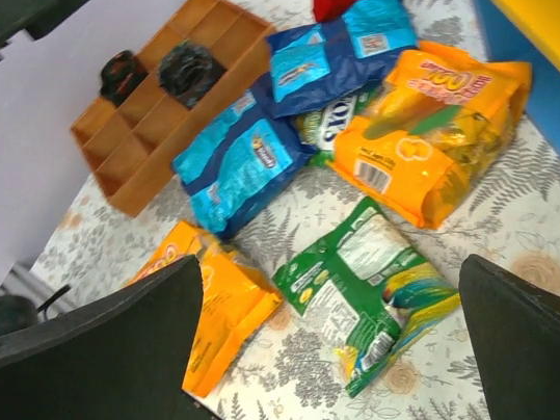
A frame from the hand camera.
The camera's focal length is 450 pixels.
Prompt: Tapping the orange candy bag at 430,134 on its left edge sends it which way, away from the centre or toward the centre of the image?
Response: away from the centre

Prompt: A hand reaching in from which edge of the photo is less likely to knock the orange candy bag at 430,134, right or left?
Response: left

